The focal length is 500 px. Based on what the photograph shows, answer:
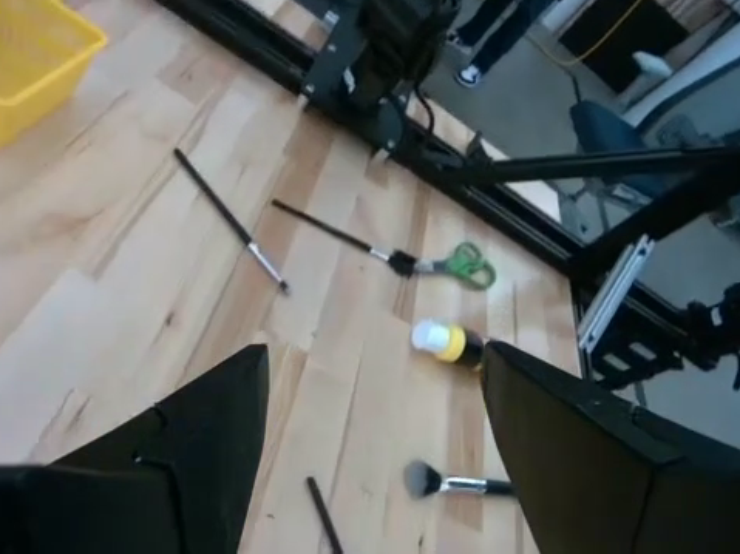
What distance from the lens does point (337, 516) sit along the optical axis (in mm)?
328

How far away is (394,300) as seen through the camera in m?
0.47

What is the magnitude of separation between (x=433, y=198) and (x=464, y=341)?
0.22 meters

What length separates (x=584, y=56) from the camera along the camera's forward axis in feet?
15.14

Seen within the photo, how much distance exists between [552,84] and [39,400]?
4365 mm

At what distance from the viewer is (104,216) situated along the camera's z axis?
343mm

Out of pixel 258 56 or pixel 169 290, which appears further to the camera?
pixel 258 56

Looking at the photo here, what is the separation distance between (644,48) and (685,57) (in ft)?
1.05

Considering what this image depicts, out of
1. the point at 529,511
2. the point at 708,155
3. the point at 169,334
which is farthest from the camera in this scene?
the point at 708,155

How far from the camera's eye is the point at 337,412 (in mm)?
369

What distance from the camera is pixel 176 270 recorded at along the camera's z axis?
0.35 m

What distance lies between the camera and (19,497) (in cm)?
3.3

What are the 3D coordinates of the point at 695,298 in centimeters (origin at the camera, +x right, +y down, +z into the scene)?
(202.8, 13.5, 322.6)

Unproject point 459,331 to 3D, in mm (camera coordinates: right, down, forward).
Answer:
(78, 48, 446)

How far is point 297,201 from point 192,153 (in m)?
0.10

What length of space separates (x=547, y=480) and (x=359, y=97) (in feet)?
1.70

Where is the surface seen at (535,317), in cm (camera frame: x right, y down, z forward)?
(18.9, 4.6, 58.7)

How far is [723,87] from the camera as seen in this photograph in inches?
87.30

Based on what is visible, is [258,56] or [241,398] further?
[258,56]

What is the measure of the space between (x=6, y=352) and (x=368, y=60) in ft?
1.39

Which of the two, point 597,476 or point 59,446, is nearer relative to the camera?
point 597,476

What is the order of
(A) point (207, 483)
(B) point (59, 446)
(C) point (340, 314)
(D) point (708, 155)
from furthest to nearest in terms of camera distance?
(D) point (708, 155) > (C) point (340, 314) > (B) point (59, 446) > (A) point (207, 483)

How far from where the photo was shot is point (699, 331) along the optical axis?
0.74 metres
